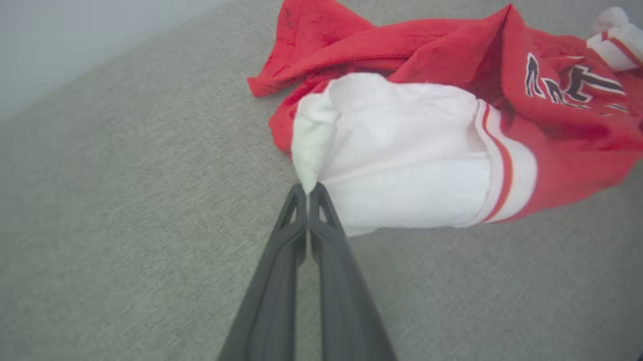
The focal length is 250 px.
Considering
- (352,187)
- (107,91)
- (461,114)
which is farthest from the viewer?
(107,91)

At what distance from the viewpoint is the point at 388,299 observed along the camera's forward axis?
150 millimetres

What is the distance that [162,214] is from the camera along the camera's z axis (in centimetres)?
17.1

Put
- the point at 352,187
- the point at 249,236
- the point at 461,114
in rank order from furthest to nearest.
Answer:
1. the point at 249,236
2. the point at 461,114
3. the point at 352,187

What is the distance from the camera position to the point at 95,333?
14.2 centimetres

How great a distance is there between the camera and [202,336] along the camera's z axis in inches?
5.56

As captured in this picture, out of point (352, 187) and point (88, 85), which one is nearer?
point (352, 187)

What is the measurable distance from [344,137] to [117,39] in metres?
0.472

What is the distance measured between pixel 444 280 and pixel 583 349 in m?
0.112

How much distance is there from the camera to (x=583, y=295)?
15.9 centimetres

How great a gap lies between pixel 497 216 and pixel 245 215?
0.476ft

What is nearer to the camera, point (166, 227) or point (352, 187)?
point (352, 187)

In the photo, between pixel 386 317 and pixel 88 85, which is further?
pixel 88 85

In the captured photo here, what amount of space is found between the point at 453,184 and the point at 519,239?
10.6 cm

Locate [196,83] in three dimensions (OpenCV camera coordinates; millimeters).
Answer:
(-113, -82, 224)

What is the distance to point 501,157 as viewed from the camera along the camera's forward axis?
0.114 meters

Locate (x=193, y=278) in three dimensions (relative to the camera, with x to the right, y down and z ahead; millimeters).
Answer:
(-80, 67, 154)

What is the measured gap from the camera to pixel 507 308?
151 millimetres

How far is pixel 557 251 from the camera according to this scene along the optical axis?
16.4cm

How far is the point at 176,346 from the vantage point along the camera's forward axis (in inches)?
5.48

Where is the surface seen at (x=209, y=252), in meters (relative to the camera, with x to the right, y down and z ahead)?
(-0.072, 0.053, 0.160)

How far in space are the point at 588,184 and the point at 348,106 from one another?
0.119 m
